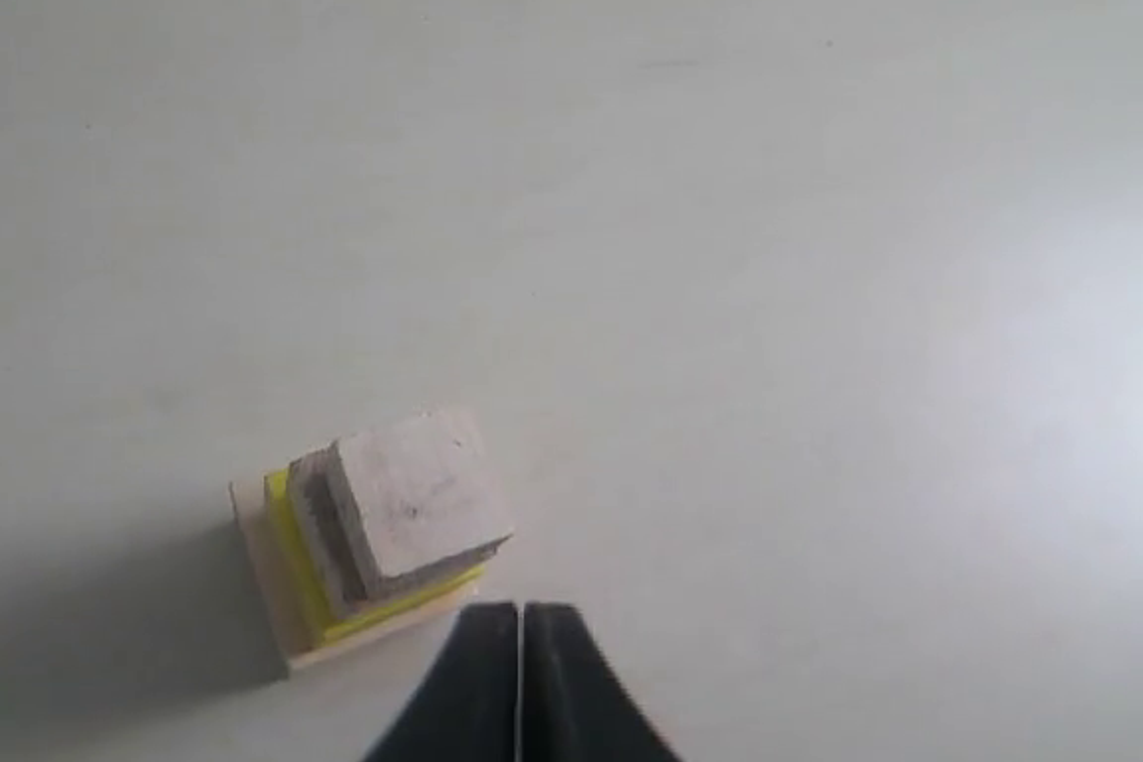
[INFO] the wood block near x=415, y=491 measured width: 1.7 inches.
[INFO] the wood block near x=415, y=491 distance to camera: 10.3 inches.
